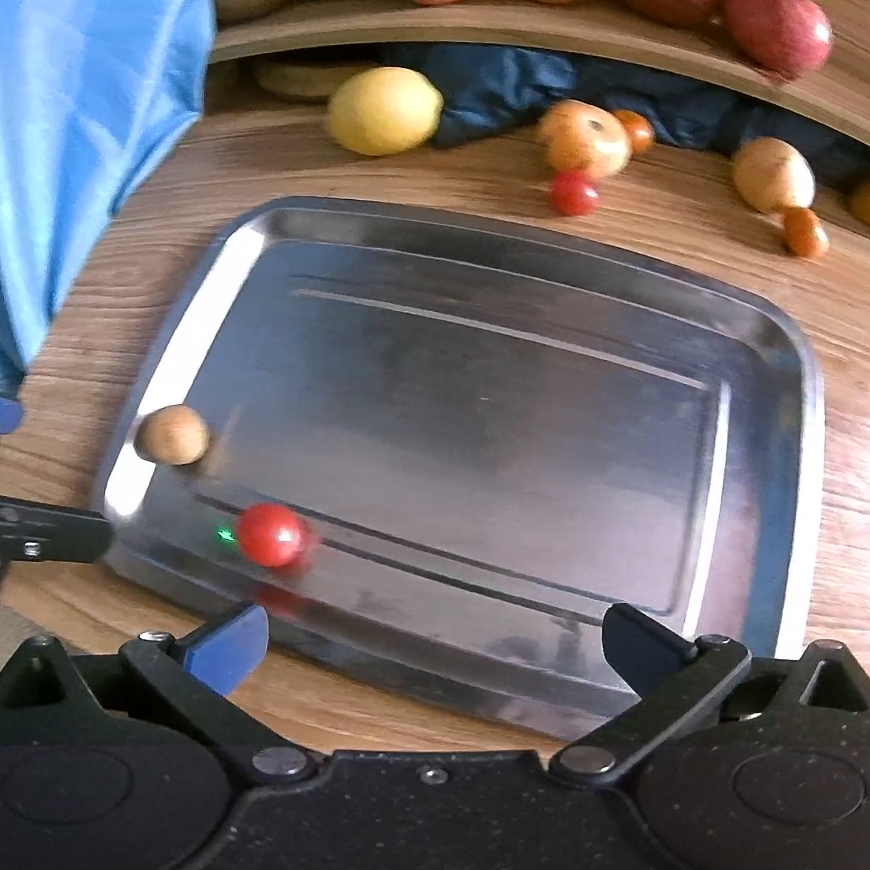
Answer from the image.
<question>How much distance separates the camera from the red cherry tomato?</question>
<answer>~18.9 centimetres</answer>
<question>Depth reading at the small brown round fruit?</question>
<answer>~20.4 centimetres</answer>
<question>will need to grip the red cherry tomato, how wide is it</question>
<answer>~2.8 centimetres</answer>
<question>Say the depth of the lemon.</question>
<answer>~22.8 centimetres</answer>
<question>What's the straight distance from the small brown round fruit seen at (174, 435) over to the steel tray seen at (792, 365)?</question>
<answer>~27.4 centimetres</answer>
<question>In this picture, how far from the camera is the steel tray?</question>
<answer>~19.2 centimetres</answer>
